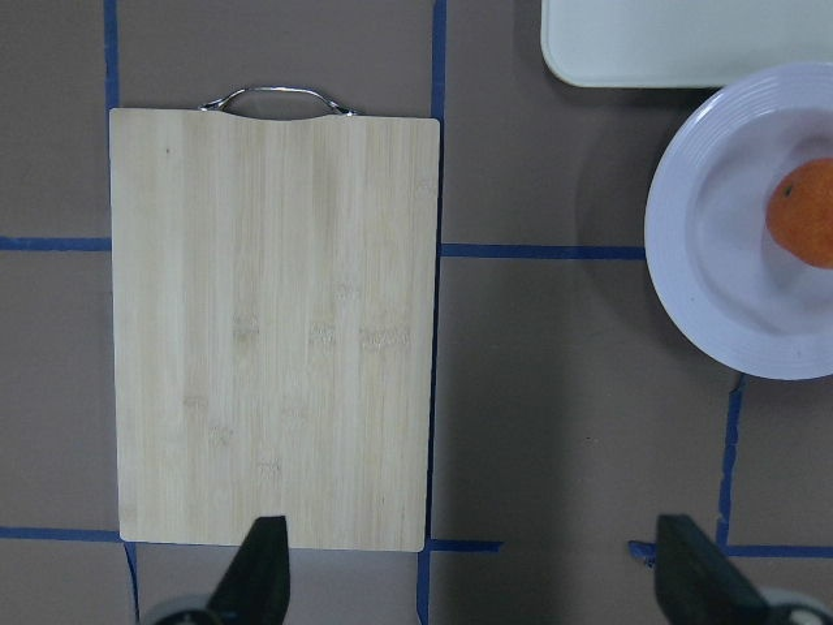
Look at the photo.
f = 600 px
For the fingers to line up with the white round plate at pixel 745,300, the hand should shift 9.1in to the right.
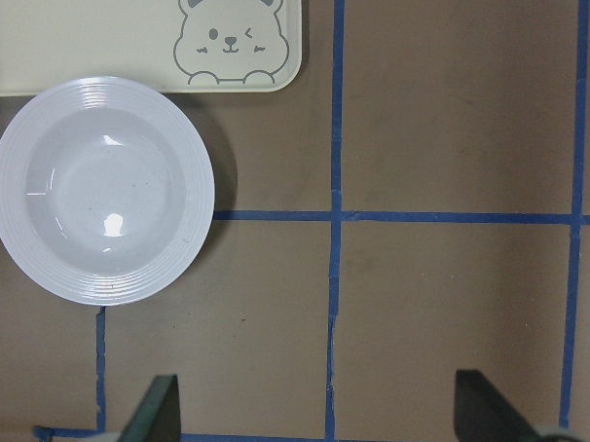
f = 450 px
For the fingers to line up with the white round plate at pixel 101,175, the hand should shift 7.7in to the left.
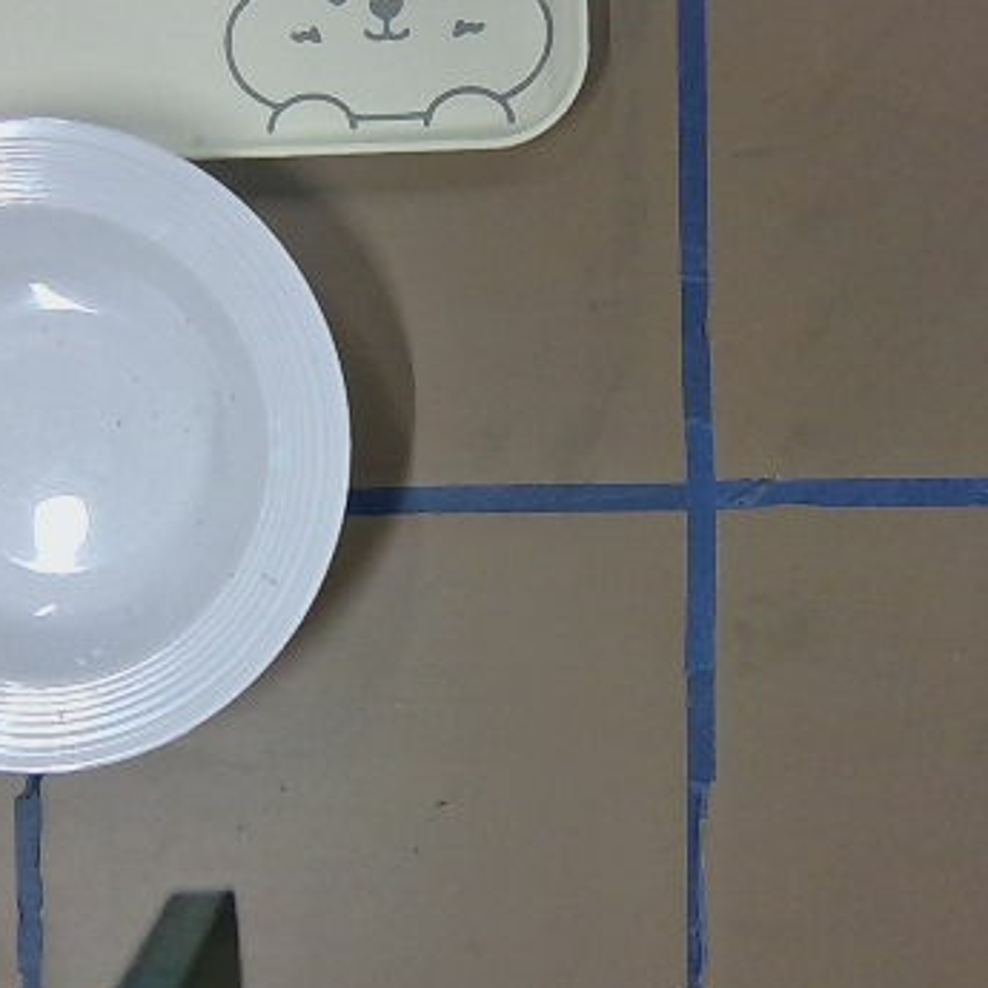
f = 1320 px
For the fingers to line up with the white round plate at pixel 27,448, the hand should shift 7.8in to the left.
